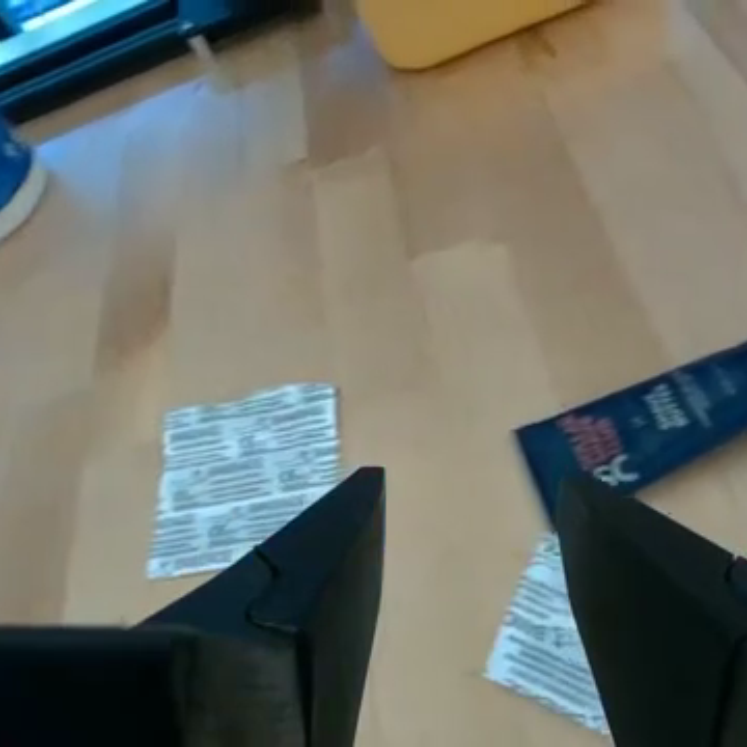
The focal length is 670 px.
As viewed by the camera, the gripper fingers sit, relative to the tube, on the left.
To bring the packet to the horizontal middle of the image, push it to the right.
